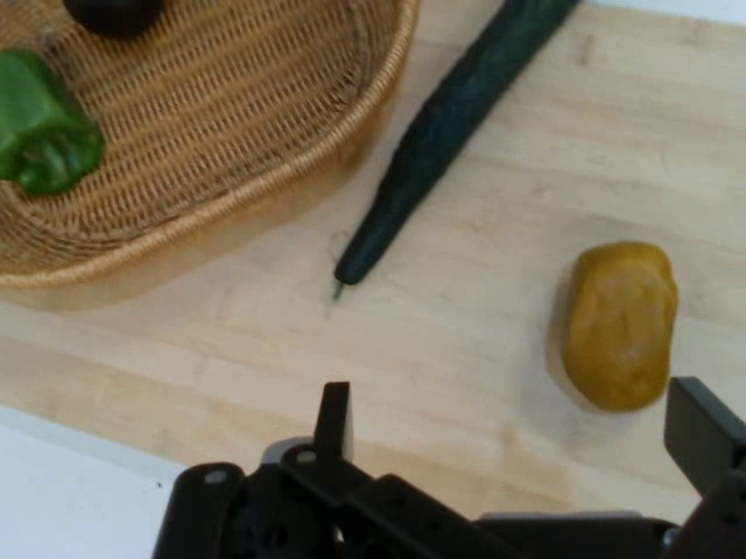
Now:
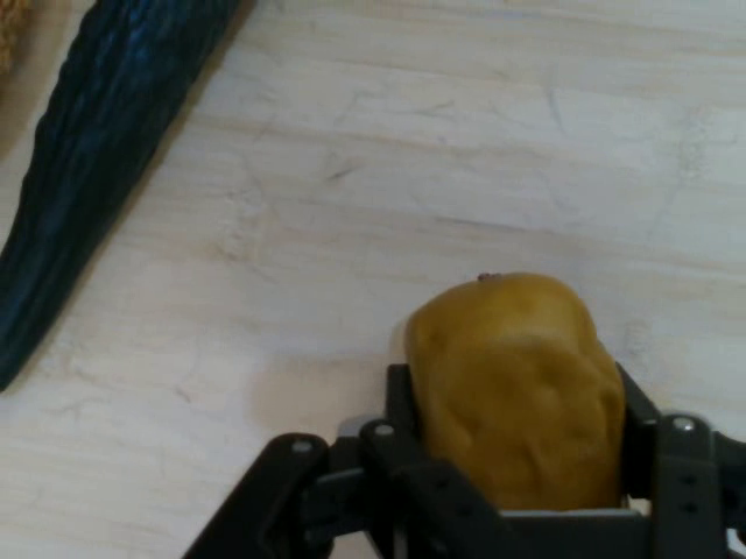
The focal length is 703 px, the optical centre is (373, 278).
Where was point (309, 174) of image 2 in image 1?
[524, 189]
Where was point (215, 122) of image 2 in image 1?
[475, 159]
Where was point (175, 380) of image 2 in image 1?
[442, 290]
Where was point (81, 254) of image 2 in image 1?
[405, 219]
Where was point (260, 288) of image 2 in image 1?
[492, 246]
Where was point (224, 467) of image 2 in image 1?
[465, 337]
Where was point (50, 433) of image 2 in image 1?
[374, 311]
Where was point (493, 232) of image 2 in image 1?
[625, 227]
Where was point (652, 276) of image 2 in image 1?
[713, 258]
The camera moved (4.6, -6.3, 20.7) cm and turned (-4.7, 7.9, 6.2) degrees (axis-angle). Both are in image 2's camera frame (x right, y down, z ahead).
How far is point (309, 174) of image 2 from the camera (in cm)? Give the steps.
In image 1: (524, 189)
Lens distortion: small
Without the rotation = (524, 189) rotated by (4.7, -7.9, -6.2) degrees = (413, 121)
Disparity in x = 413 - 309 = 104 px
Pixels from centre = 413 - 373 = 40 px
Depth = (focal length * move right - pixels from centre * move ahead) / disparity = (703 * 4.6 - 40 * 20.7) / 104 = (3233.8 - 828) / 104 = 2405.8 / 104 = 23.1 cm
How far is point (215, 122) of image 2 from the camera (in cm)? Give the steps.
In image 1: (475, 159)
Lens distortion: small
Without the rotation = (475, 159) rotated by (4.7, -7.9, -6.2) degrees = (362, 95)
Disparity in x = 362 - 215 = 147 px
Pixels from centre = 362 - 373 = -11 px
Depth = (focal length * move right - pixels from centre * move ahead) / disparity = (703 * 4.6 - (-11) * 20.7) / 147 = (3233.8 - (-227.7)) / 147 = 3461.5 / 147 = 23.5 cm
